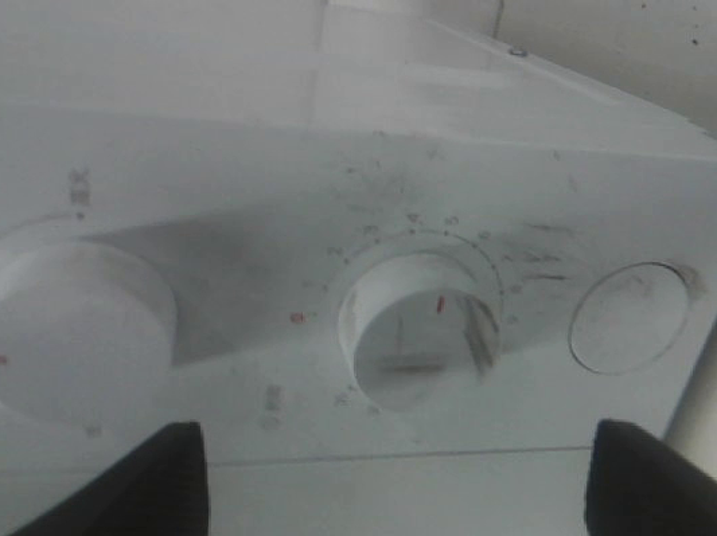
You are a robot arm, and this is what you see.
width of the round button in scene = 3.5 cm.
